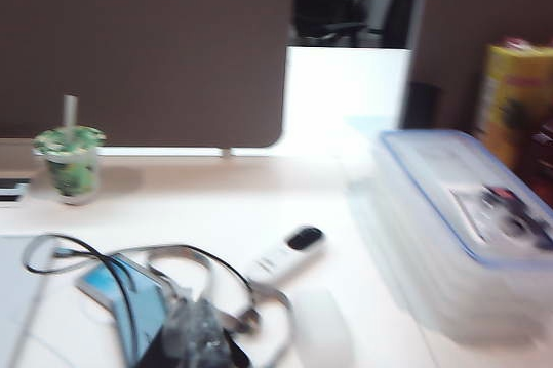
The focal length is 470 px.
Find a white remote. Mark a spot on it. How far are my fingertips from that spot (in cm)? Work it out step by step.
Where the fingertips would meet: at (190, 302), depth ≈ 9.6 cm
White remote: at (302, 245), depth ≈ 59.7 cm
Ahead = object depth - fingertip depth = 59.7 - 9.6 = 50.1 cm
Right of the fingertips ≈ 9.6 cm
Down from the fingertips ≈ 12.3 cm
Distance = sqrt(ahead^2 + right^2 + down^2) = sqrt(50.1^2 + 9.6^2 + 12.3^2) = 52.5 cm
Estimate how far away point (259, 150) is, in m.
0.872
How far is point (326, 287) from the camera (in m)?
0.563
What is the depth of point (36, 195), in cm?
71.9
